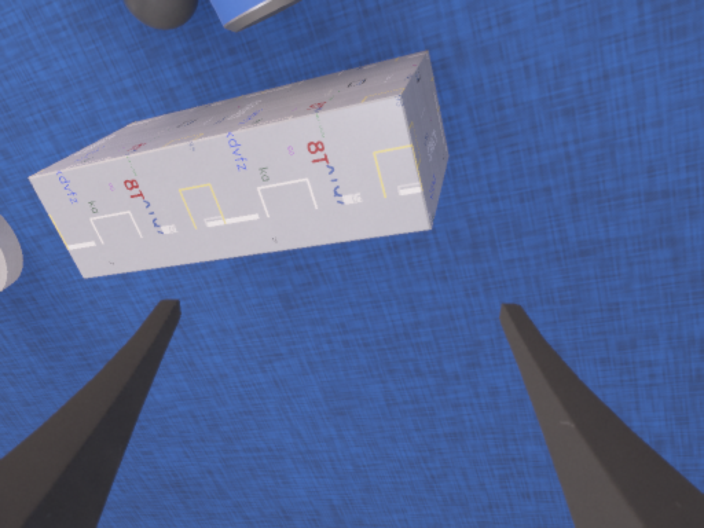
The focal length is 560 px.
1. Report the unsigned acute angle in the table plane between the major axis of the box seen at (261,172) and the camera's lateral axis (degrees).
15
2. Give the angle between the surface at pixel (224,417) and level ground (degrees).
0
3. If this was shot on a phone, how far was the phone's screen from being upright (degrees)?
57
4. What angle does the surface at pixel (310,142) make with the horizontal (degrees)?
0
